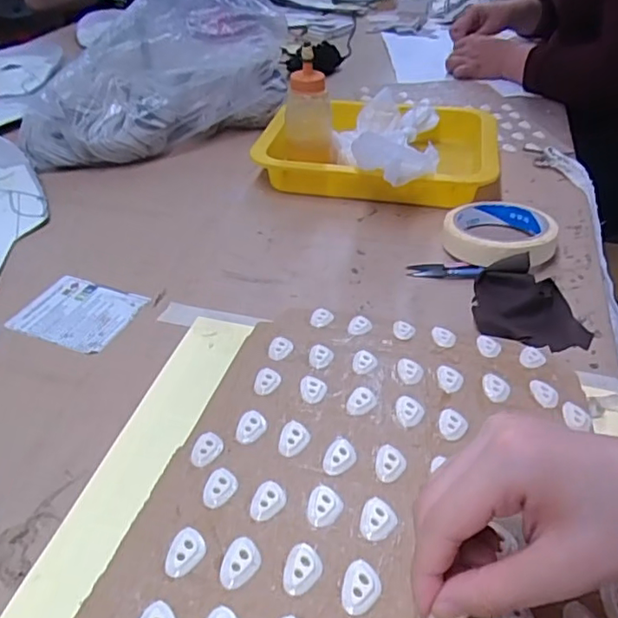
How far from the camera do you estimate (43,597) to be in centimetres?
28.8

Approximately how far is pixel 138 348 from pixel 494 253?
295 millimetres

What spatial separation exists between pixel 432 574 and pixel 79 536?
0.630 feet

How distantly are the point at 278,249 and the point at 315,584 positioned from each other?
12.69 inches

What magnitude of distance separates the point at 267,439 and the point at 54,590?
13.2cm

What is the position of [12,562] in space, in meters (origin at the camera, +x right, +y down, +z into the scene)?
(-0.156, 0.134, 0.304)

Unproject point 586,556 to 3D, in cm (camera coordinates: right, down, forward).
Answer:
(10.3, 9.2, 21.4)

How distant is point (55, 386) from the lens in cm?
39.8

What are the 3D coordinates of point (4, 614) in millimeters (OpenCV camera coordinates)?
(-149, 150, 283)

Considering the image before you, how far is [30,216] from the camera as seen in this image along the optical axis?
566mm

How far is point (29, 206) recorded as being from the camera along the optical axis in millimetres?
577

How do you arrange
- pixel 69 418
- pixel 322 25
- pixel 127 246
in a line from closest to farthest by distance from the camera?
pixel 69 418 < pixel 127 246 < pixel 322 25

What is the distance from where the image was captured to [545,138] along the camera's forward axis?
789 mm

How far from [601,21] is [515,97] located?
0.158 meters

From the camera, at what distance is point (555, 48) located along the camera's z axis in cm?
90.7

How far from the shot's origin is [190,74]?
655mm

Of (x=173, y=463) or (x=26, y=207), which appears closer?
(x=173, y=463)

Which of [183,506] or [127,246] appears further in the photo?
[127,246]

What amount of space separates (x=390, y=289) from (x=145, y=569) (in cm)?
29.1

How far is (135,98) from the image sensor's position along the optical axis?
2.124ft

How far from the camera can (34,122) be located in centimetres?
62.8

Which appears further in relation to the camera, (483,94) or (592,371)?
(483,94)

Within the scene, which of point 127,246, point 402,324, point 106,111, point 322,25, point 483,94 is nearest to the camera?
point 402,324
